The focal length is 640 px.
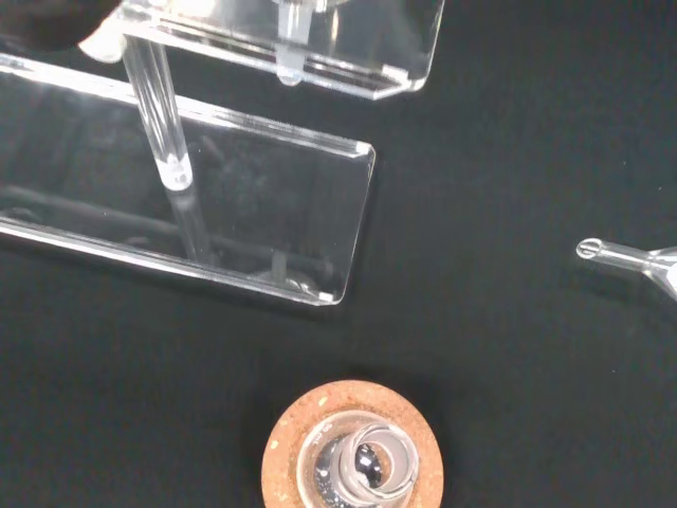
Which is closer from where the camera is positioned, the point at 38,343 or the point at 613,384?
the point at 38,343

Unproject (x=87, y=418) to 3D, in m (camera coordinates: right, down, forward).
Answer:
(-0.117, 0.075, 0.299)

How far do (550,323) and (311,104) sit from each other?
18.0cm

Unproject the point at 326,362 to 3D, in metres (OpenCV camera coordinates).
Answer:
(-0.007, 0.053, 0.320)

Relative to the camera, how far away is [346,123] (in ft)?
1.216

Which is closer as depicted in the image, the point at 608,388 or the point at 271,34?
the point at 271,34

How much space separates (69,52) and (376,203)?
0.629 feet

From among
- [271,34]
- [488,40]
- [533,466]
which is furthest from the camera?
[488,40]

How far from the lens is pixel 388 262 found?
0.343m

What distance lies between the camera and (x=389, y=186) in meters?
0.359

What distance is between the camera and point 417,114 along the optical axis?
0.378 metres

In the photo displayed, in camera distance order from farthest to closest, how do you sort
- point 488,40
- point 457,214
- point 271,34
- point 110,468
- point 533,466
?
point 488,40
point 457,214
point 533,466
point 110,468
point 271,34

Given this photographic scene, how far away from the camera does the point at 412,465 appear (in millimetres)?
223

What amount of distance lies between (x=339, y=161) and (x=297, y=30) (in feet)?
0.622

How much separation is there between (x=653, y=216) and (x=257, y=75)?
0.240 metres

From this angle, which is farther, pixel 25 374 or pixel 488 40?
pixel 488 40

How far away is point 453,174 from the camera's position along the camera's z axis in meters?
0.367

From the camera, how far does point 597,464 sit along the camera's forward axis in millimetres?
318

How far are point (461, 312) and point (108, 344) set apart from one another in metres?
0.177

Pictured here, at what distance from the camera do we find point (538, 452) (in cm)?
31.7

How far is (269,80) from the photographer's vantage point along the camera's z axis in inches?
14.77

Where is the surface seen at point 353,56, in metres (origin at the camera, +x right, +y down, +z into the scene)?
(0.003, -0.053, 0.172)
